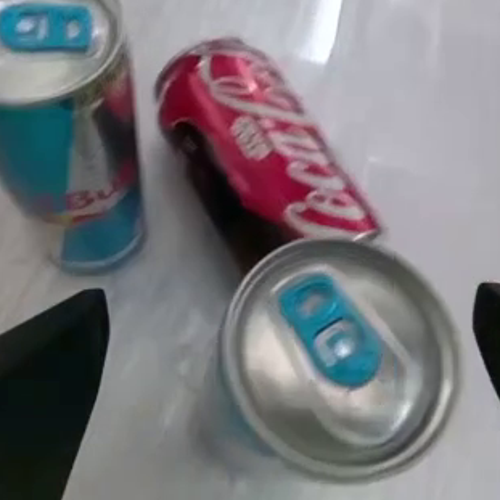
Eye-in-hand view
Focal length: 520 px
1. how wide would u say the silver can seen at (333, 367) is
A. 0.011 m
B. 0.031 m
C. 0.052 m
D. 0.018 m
C
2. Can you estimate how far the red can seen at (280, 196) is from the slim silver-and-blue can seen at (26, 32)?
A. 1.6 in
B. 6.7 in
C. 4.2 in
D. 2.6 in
C
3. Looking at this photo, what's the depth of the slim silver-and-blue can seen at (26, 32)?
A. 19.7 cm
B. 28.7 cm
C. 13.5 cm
C
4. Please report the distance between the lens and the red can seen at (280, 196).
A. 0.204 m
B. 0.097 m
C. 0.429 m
A
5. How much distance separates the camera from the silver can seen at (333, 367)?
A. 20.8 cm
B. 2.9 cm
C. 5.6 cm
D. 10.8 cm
D
